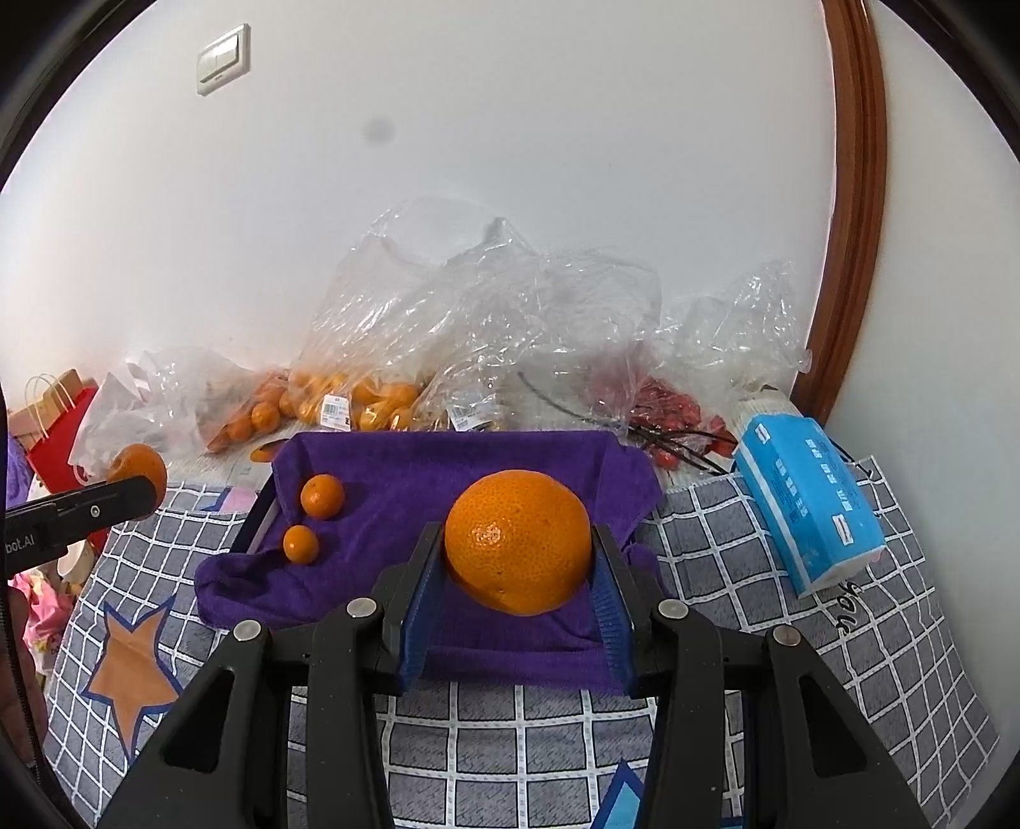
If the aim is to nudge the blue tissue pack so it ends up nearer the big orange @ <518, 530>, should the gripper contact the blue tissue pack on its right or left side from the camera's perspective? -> right
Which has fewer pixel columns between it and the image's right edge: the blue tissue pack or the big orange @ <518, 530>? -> the blue tissue pack
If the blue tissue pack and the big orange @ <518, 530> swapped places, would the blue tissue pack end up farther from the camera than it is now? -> no
